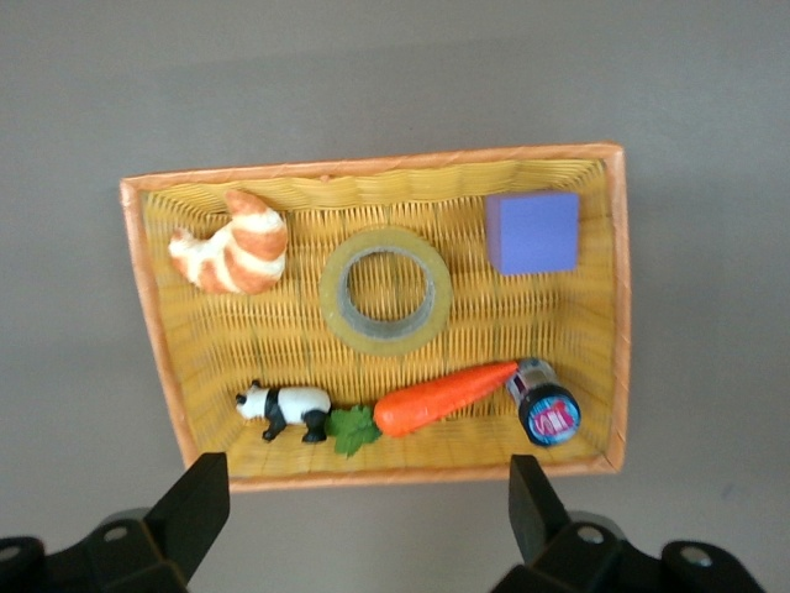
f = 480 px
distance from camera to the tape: 41.7 cm
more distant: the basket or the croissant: The basket
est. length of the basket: 40.0 cm
